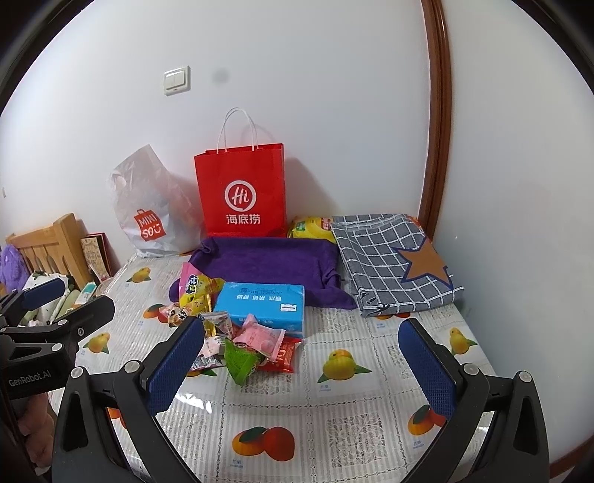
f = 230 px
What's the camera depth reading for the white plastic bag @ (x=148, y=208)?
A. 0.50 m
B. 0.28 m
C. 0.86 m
A. 0.50 m
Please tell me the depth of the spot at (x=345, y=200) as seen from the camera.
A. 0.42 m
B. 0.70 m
B. 0.70 m
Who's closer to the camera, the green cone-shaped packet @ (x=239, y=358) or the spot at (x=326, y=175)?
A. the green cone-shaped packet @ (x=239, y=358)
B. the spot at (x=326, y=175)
A. the green cone-shaped packet @ (x=239, y=358)
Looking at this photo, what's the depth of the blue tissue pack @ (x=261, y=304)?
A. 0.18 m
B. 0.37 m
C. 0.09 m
B. 0.37 m
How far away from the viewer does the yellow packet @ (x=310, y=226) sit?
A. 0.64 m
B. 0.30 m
A. 0.64 m
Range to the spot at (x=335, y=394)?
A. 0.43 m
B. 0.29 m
B. 0.29 m
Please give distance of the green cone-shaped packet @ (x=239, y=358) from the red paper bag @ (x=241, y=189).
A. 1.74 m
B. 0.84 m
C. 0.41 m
C. 0.41 m
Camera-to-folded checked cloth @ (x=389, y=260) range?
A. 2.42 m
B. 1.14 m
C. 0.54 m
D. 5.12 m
C. 0.54 m
